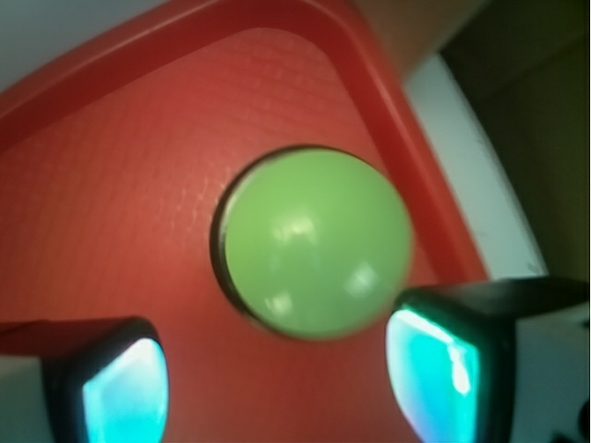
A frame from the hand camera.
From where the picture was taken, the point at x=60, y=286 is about 13.6 cm away.
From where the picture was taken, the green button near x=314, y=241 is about 11.2 cm away.
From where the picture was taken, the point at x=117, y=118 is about 13.9 cm away.
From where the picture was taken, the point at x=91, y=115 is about 13.8 cm away.
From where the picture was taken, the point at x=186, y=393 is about 14.2 cm away.
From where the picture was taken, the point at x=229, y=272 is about 11.2 cm away.
